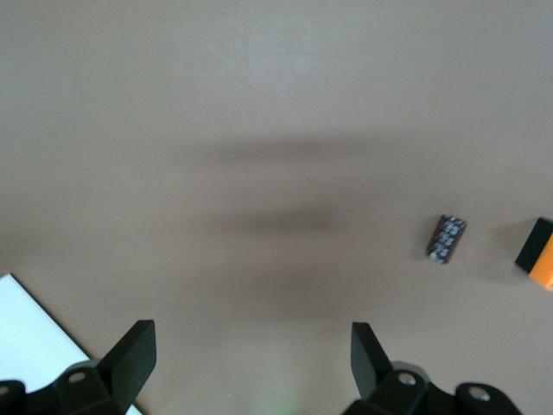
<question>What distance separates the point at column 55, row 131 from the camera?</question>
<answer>43.1 centimetres</answer>
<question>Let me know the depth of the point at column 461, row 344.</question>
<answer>52.9 centimetres</answer>
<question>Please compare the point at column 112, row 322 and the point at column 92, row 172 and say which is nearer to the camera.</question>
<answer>The point at column 92, row 172</answer>
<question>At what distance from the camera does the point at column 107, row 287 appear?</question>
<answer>50.8 centimetres</answer>
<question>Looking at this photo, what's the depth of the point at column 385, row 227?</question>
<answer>46.4 centimetres</answer>
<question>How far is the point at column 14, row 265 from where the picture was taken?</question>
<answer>50.0 centimetres</answer>
